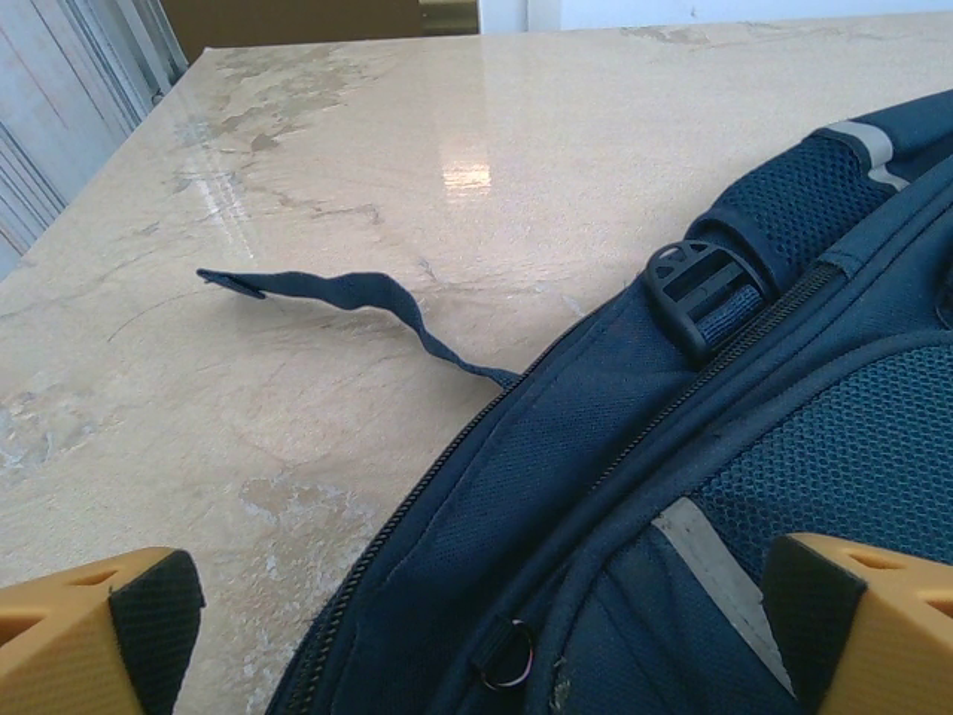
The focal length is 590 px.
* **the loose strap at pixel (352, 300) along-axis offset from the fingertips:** 147 millimetres
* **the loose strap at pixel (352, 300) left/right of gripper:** left
